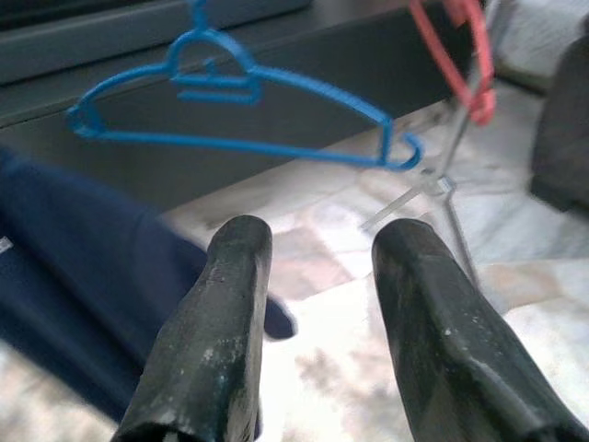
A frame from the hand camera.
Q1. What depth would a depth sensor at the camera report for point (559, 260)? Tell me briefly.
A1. The distance from the camera to point (559, 260) is 0.962 m.

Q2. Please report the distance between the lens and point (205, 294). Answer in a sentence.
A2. In this image, the depth of point (205, 294) is roughly 0.065 m.

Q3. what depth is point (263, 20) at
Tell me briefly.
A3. The image puts point (263, 20) at a depth of 0.877 m.

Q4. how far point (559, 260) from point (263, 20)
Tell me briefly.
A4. distance from point (559, 260) to point (263, 20) is roughly 0.968 m

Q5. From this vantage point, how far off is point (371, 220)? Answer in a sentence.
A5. From the look of it, point (371, 220) is 1.041 m from the camera.

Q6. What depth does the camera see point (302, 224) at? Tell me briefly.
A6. The distance between the lens and point (302, 224) is 1.133 m.

